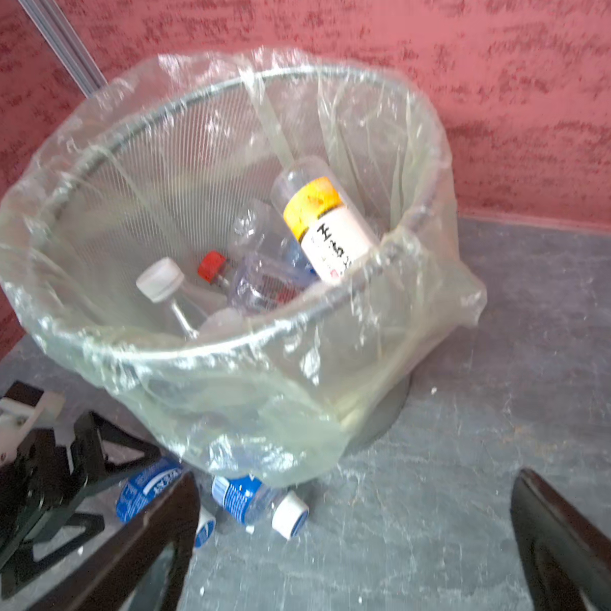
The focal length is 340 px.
Operator: Suppose the picture is spun 180°: on which side of the yellow-and-white-labelled bottle at column 326, row 233 does the white-capped bottle at column 160, row 281 land, right or left?
Robot: right
Operator: If you reflected this image in a mirror held along its bottom edge, would the reflection show the white-capped bottle at column 160, row 281 to the right or left of the yellow-and-white-labelled bottle at column 326, row 233?
Robot: left
Operator: To reach the red-capped bottle at column 212, row 265 from the image centre, should the gripper move away from or towards the image's right edge?
Robot: away from
